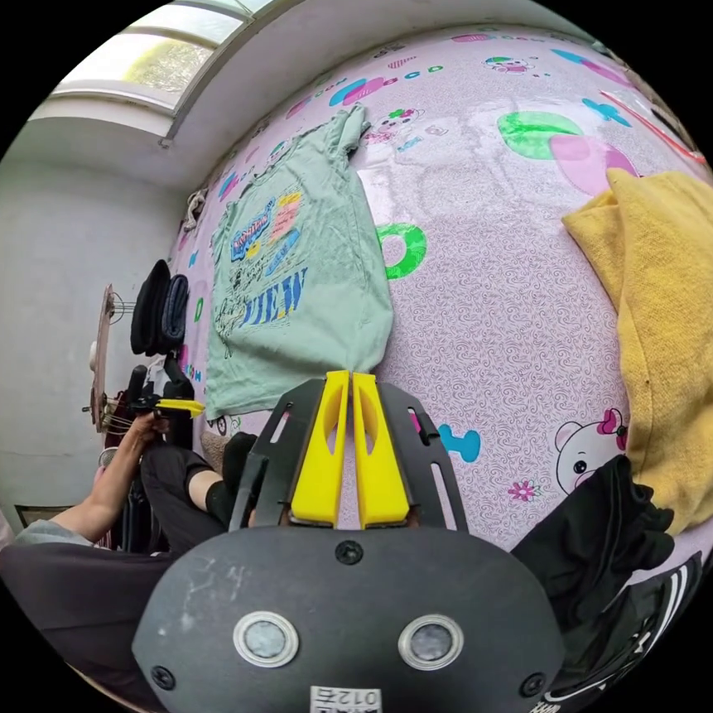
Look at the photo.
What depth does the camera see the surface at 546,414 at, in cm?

25.0 cm

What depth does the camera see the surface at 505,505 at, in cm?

25.1 cm

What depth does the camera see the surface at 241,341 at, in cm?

67.9 cm

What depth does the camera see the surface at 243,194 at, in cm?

93.0 cm

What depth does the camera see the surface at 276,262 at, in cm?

63.4 cm

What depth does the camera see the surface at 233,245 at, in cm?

85.6 cm

